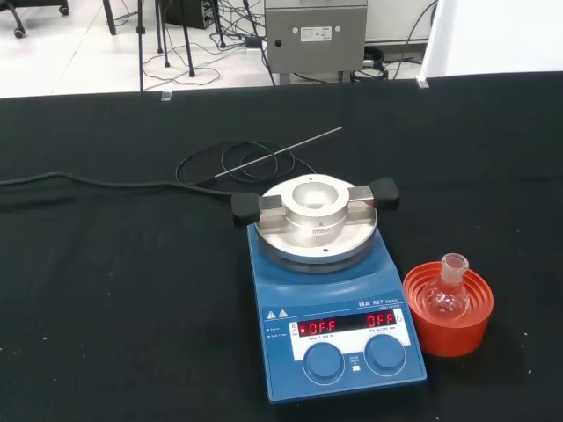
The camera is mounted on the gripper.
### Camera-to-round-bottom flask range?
Estimated at 57.4 centimeters.

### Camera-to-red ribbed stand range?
Estimated at 56.1 centimeters.

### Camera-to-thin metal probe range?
Estimated at 89.9 centimeters.

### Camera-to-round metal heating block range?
Estimated at 58.3 centimeters.

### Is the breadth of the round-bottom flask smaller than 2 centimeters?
Nope

